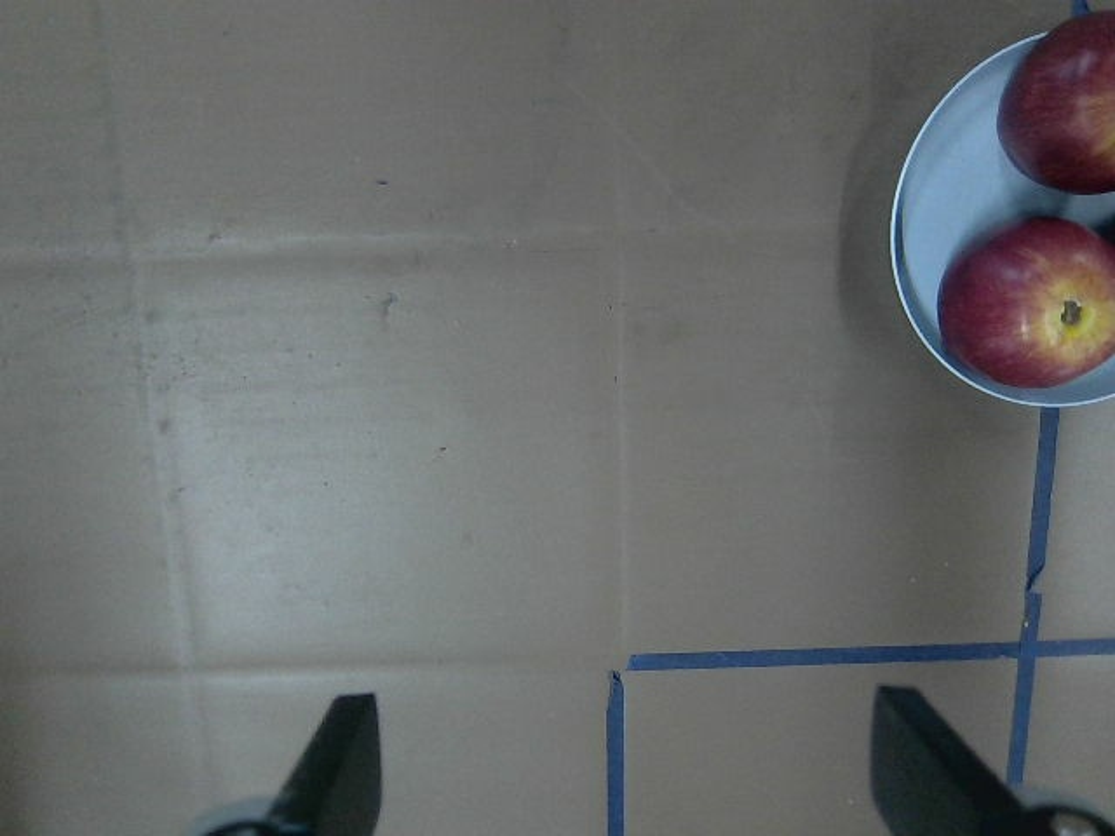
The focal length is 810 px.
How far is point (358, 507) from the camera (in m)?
0.442
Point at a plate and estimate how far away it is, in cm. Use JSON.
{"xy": [962, 190], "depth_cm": 40.4}
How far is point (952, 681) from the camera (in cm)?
46.5
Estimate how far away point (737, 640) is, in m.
0.458
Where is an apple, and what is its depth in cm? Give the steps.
Location: (1028, 295)
Edges: (1026, 220), (1026, 387)
Size in the image = 387 - 220 = 167 px
Physical size: about 7.7 cm
Depth = focal length * physical size / size in the image = 810 * 7.7 / 167 = 37.3 cm
